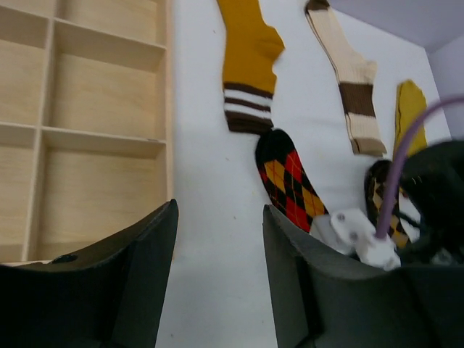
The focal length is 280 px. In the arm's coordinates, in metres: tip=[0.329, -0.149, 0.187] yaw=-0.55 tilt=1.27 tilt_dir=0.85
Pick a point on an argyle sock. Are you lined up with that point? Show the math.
Argyle sock: at (292, 193)
Going straight down, the gripper lands at: (147, 242)
Error right in the picture ~ 0.186 m
Error up in the picture ~ 0.077 m
Picture right, in the arm's axes = (cos(yaw), sin(yaw)) = (cos(-0.55), sin(-0.55)) = (0.853, -0.523)
Picture up, in the arm's axes = (-sin(yaw), cos(yaw)) = (0.523, 0.853)
Move = error right * picture right + error up * picture up = 0.186 * (0.853, -0.523) + 0.077 * (0.523, 0.853) = (0.199, -0.032) m
Target = tip + move = (0.329, -0.149) + (0.199, -0.032) = (0.528, -0.181) m
Length of the move = sqrt(0.199**2 + (-0.032)**2) = 0.202 m
Lined up (within 0.02 m)? 0.202 >= 0.02, so no
